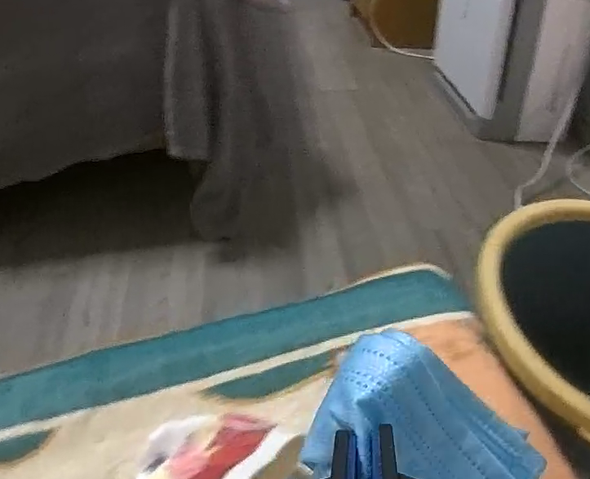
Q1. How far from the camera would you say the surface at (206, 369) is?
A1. Approx. 323 millimeters

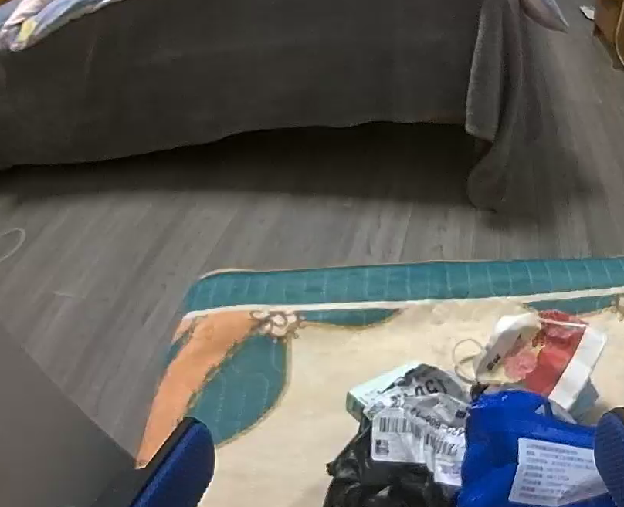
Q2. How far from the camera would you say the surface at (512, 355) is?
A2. Approx. 310 millimeters

